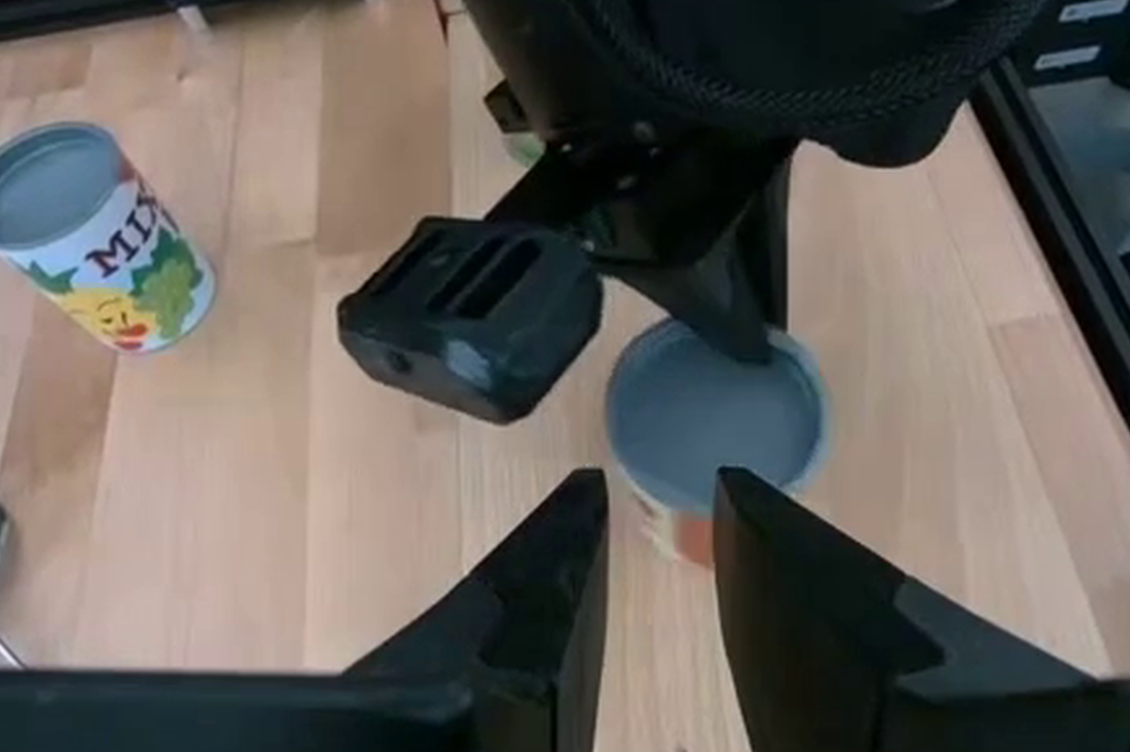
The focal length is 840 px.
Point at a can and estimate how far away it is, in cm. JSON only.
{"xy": [66, 213], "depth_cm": 32.7}
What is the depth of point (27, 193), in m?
0.331
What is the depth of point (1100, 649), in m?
0.252
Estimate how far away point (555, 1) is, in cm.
16.2
